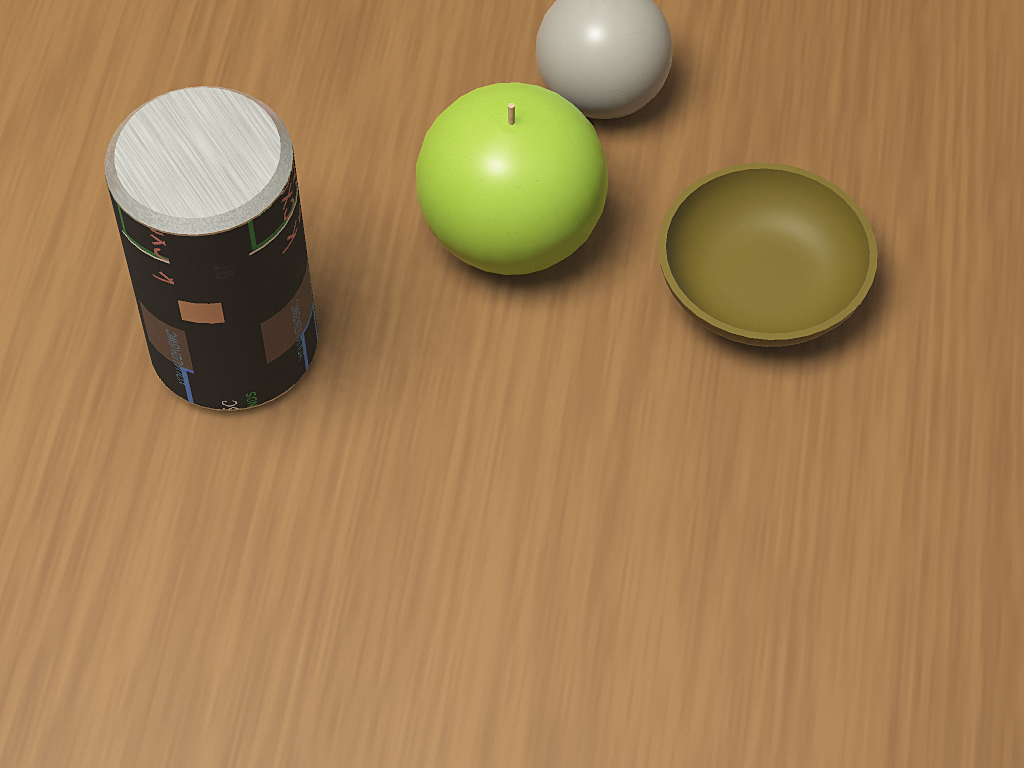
Camera distance of the bowl at (767, 254)? Answer in cm. Number only.
91.7
depth from camera for the can at (215, 245)
Answer in cm. Number only.
78.9
Depth estimate for the ball at (604, 54), please. Answer in cm. Number only.
91.6
Camera distance of pixel (486, 179)? Answer in cm. Number only.
86.3
Please tell me the depth of pixel (916, 314) as seen from the camera. Answer in cm. Number only.
90.6
